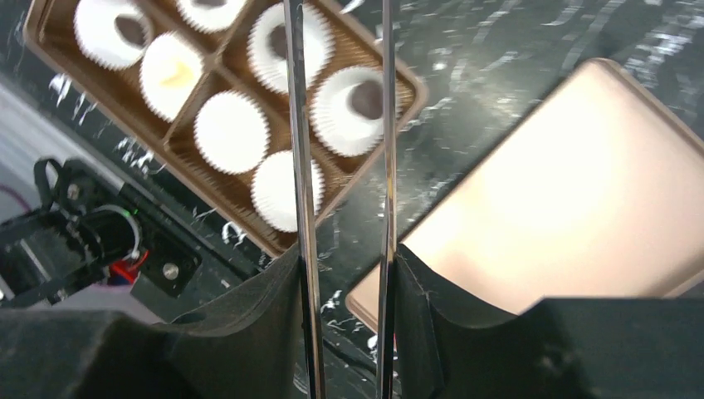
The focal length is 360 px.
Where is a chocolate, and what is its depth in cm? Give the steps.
Pixel: (365, 96)
Endpoints: (365, 81), (365, 117)
Apparent span = 117 - 81 = 36 px
True span ≈ 3.1 cm
Depth = focal length · true span / apparent span = 360 · 3.1 / 36 = 31.0 cm
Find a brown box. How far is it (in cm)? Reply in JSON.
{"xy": [110, 86], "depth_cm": 34.6}
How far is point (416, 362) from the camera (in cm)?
10.0
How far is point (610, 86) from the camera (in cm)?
29.2
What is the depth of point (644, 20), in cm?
27.7
